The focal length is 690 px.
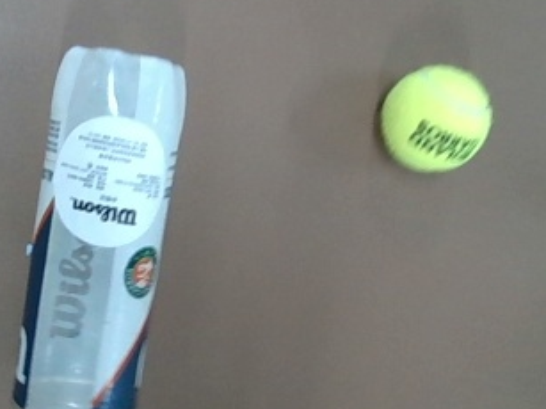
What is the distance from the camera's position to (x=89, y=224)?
1.188ft

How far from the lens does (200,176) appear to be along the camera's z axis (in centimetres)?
45.0

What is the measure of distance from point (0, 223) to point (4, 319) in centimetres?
6.2

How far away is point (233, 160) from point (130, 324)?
13.4cm

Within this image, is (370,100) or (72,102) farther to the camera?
(370,100)

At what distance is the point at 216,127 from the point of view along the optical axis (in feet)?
1.47

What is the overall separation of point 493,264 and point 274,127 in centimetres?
20.9

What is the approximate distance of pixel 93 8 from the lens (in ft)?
1.35

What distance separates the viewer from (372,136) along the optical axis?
0.49 m

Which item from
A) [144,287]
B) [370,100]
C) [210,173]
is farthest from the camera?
[370,100]

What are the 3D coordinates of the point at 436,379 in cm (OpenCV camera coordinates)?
(12.5, 13.5, 54.1)

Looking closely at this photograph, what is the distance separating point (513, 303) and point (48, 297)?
0.36 meters

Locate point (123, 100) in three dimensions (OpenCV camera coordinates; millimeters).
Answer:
(-79, -55, 359)

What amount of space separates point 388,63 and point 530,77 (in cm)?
11.9

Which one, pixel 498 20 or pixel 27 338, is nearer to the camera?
pixel 27 338

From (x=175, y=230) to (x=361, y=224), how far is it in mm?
136

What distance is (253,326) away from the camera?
481 millimetres

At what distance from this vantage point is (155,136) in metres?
0.37

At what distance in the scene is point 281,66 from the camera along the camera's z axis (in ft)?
1.50

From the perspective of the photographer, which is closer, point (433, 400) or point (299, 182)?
point (299, 182)

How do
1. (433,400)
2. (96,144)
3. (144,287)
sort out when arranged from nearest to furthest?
(96,144), (144,287), (433,400)

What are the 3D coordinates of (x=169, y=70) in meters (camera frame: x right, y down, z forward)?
(-0.057, -0.073, 0.372)

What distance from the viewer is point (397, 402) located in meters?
0.53
